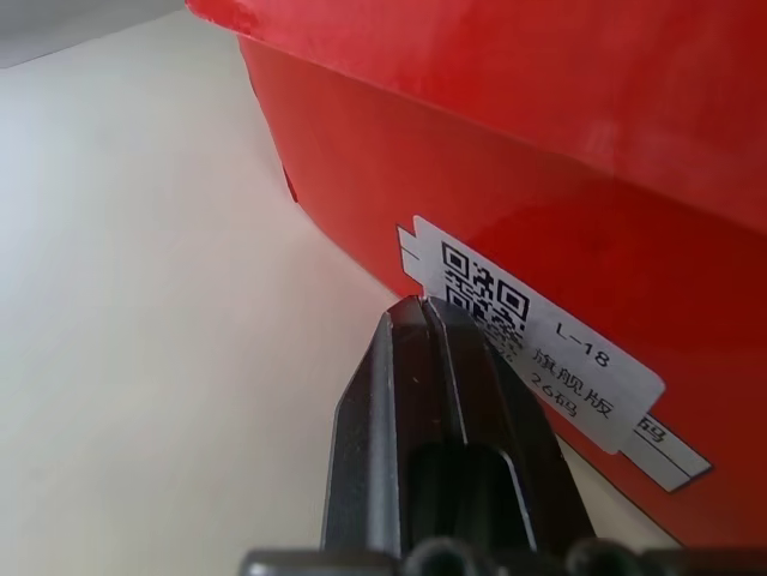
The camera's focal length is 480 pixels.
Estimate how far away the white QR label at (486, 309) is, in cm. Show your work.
Physical span ~ 5.4 cm
Opposite edges: (403, 249), (641, 420)
Span in pixels = sqrt((641 - 403)**2 + (420 - 249)**2) = 293 px
Depth = focal length * physical span / span in pixels = 480 * 5.4 / 293 = 8.8 cm
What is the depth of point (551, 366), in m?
0.084
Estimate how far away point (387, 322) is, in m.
0.084
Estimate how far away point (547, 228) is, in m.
0.066
